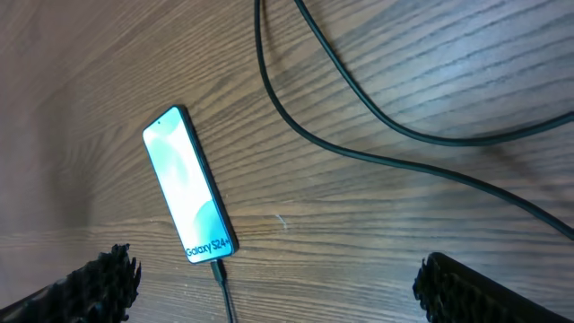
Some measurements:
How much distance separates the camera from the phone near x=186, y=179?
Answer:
About 29.8 centimetres.
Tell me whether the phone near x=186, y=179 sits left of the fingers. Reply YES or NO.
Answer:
YES.
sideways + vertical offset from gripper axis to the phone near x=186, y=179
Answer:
10.2 centimetres left; 7.1 centimetres down.
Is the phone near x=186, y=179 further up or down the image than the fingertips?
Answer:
Up.
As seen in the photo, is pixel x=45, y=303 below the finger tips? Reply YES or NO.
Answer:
YES.
